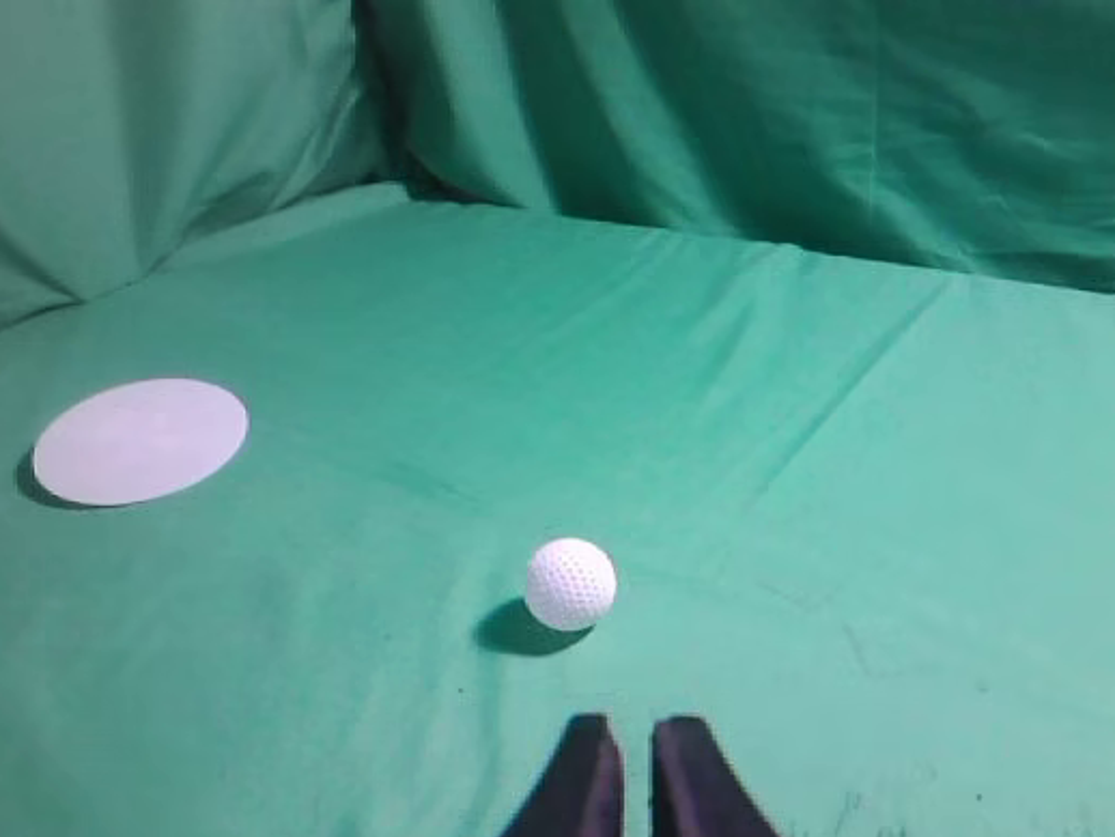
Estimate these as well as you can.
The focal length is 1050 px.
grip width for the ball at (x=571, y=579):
38 millimetres
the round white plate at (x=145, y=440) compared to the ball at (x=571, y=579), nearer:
the ball
